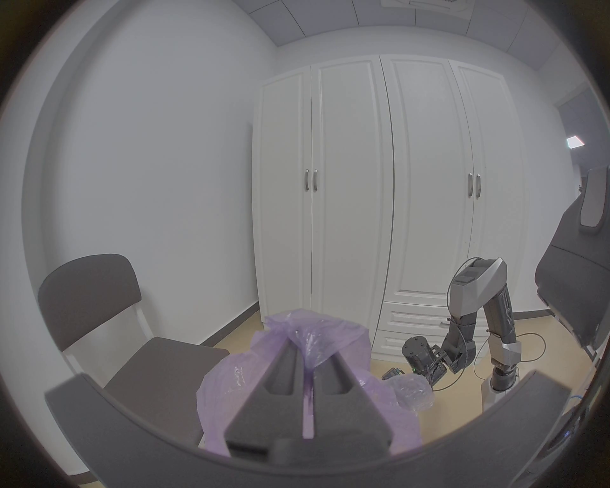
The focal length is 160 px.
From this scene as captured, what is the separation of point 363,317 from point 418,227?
55.8 cm

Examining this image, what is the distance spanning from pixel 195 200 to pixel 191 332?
79.2 cm

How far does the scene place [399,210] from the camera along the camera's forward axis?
0.682 metres

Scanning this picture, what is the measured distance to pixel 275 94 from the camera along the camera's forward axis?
0.777 meters

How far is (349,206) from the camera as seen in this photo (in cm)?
77.0

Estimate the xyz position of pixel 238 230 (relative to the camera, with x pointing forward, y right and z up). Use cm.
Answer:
(117.0, -48.9, 10.9)

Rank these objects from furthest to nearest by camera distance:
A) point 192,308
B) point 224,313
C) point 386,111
point 224,313 → point 192,308 → point 386,111

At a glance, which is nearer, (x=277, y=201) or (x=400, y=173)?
(x=400, y=173)

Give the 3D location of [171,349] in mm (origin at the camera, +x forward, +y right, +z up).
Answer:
(425, -477, -377)

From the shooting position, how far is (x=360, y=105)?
25.04 inches

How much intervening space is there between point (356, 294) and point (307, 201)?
55.6 cm

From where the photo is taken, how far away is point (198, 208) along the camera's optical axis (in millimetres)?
844

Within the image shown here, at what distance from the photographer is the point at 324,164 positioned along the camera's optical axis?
772 mm

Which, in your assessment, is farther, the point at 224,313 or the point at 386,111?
the point at 224,313

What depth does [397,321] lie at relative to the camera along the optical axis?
2.514ft

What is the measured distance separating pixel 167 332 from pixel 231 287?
1.783ft

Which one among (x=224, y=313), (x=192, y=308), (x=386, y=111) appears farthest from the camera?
(x=224, y=313)

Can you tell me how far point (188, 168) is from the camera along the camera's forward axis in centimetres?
74.1

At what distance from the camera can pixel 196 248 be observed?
0.857 metres

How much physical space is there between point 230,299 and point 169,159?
0.990m

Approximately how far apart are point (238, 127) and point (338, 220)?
102.3 cm

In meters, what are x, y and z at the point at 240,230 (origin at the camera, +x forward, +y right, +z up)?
(1.195, -0.481, 0.107)

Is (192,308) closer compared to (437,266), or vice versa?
(437,266)
